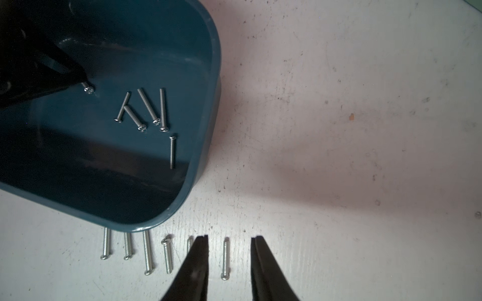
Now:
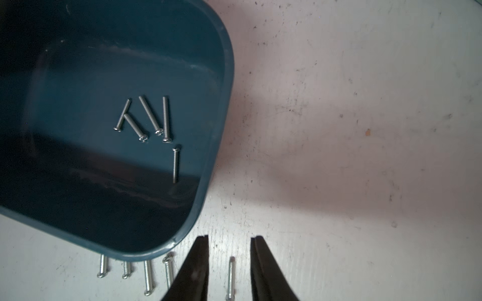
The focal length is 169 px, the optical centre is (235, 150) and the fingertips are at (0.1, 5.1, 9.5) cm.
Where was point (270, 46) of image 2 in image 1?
[259, 39]
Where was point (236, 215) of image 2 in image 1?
[229, 198]
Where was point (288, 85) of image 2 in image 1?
[276, 75]
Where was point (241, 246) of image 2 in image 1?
[235, 227]
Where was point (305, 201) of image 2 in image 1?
[294, 183]
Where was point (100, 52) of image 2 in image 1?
[101, 49]
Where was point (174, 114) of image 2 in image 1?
[171, 105]
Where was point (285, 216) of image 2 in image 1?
[275, 198]
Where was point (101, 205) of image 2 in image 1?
[104, 188]
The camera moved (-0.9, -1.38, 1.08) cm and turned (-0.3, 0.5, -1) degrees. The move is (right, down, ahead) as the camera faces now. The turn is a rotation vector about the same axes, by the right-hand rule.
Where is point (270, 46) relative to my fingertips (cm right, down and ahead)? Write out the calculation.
Same point in image 1: (259, 39)
Lens distortion: small, but non-square pixels can throw off triangulation
Depth ~ 16.5 cm
Right of the camera ~ 3.5 cm
Down from the camera ~ -9.5 cm
From the fingertips = (right, down, depth) - fingertips = (3.5, -9.5, 16.5) - (0.1, 5.1, 9.5) = (3.4, -14.6, 7.0) cm
Would the fingertips close on that exact spot? no
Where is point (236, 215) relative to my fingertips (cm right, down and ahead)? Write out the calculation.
Same point in image 1: (229, 198)
Lens distortion: small
With the camera's turn undone = (229, 198) rotated by (0.3, -0.5, 1) degrees = (227, 197)
Parallax in y = 197 - 215 = -18 px
Pixels from centre = 197 - 150 = 47 px
Depth = (focal length * move down - pixels from centre * move ahead) / parallax = (169 * (-1.38) - 47 * 1.08) / (-18) = (-233.22 - 50.76) / (-18) = -283.98 / (-18) = 15.8 cm
Right of the camera ~ 0.1 cm
Down from the camera ~ 5.7 cm
From the fingertips = (right, down, depth) - fingertips = (0.1, 5.7, 15.8) - (0.1, 5.1, 9.5) = (0.0, 0.6, 6.3) cm
Would the fingertips close on that exact spot? no
